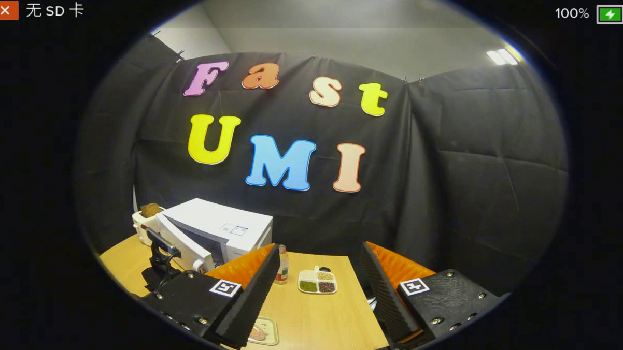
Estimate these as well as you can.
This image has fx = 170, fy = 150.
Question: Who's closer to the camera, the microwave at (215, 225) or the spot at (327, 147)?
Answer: the microwave at (215, 225)

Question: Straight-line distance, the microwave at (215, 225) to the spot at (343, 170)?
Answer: Somewhere around 67.9 centimeters.

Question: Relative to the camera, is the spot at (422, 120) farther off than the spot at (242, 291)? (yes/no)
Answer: yes

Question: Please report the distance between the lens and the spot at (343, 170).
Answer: About 87.6 centimeters.

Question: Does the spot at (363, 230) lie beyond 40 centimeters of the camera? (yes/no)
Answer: yes

